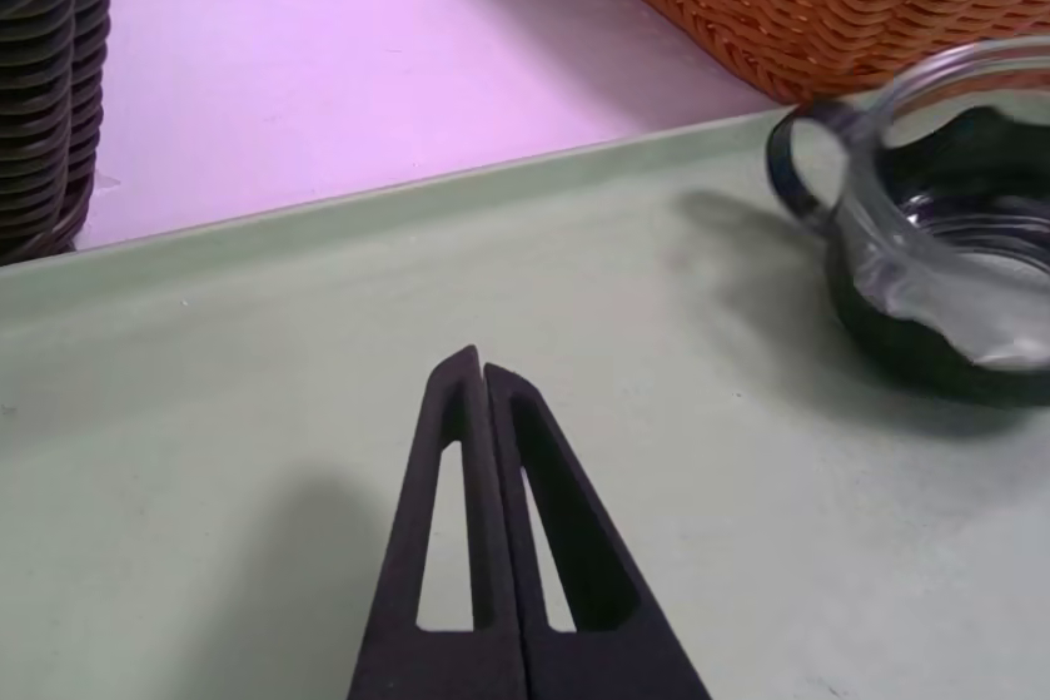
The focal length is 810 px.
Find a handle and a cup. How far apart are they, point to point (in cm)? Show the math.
Handle: at (827, 113), depth ≈ 19.2 cm
Cup: at (1016, 228), depth ≈ 19.1 cm
Offset across the image ≈ 5.3 cm
Depth offset = 19.2 − 19.1 = 0.1 cm
Total distance = √(offset across the image² + depth offset²) = √(5.3² + 0.1²) = 5.3 cm
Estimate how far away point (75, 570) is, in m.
0.146
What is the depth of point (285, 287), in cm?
19.6
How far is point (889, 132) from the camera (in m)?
0.182
